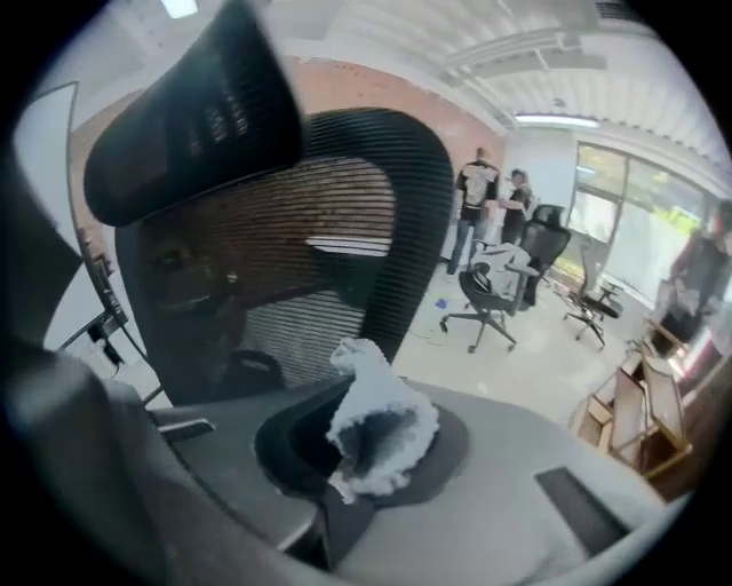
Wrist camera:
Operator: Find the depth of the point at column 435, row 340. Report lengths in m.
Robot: Depth: 1.44 metres.
